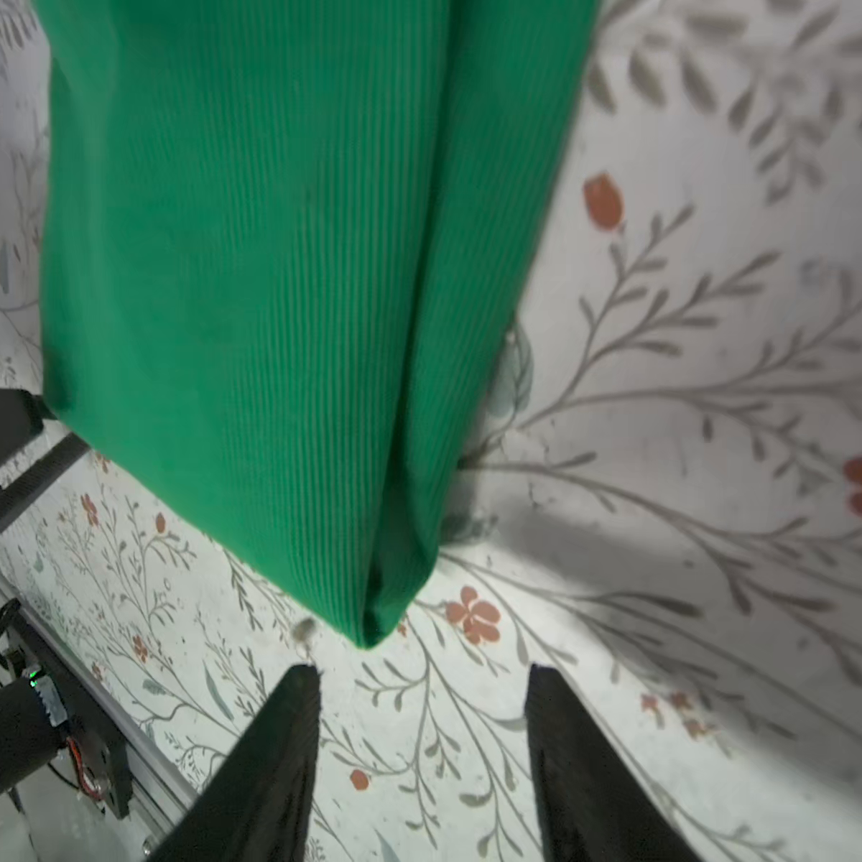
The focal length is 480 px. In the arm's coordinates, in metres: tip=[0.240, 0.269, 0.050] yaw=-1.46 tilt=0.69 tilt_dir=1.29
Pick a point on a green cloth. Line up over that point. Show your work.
Green cloth: pixel (306, 156)
Spot straight below the gripper: (497, 612)
Gap right in the picture ≈ -0.025 m
Gap up in the picture ≈ 0.094 m
Picture right, in the arm's axes = (cos(yaw), sin(yaw)) = (cos(-1.46), sin(-1.46)) = (0.111, -0.994)
Picture up, in the arm's axes = (-sin(yaw), cos(yaw)) = (0.994, 0.111)
Move = gap right × picture right + gap up × picture up = -0.025 × (0.111, -0.994) + 0.094 × (0.994, 0.111) = (0.091, 0.035) m
Goal = tip + move = (0.240, 0.269) + (0.091, 0.035) = (0.331, 0.304) m
Length of the move = √(0.091² + 0.035²) = 0.097 m
Lined up before moving (within 0.02 m)? 0.097 ≥ 0.02, so no
